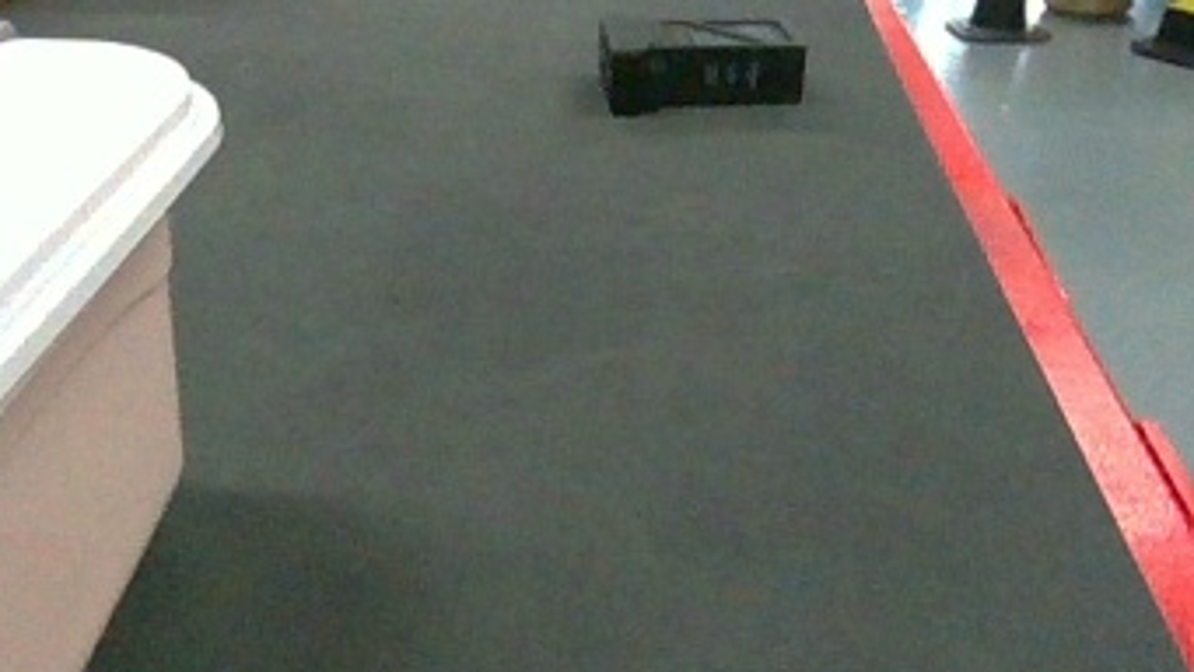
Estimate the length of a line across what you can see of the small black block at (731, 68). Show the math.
Physical span ≈ 14.4 cm
Endpoints: (600, 68), (803, 68)
Apparent span = 803 − 600 = 203 px
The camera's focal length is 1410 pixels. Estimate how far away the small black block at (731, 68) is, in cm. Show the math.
Depth = focal length × physical span / apparent span = 1410 × 14.4 / 203 = 100.0 cm
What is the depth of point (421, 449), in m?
0.57
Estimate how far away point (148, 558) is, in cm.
50.1
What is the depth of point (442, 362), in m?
0.64
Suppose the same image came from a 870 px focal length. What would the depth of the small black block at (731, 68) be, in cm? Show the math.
Depth = focal length × physical span / apparent span = 870 × 14.4 / 203 = 61.7 cm
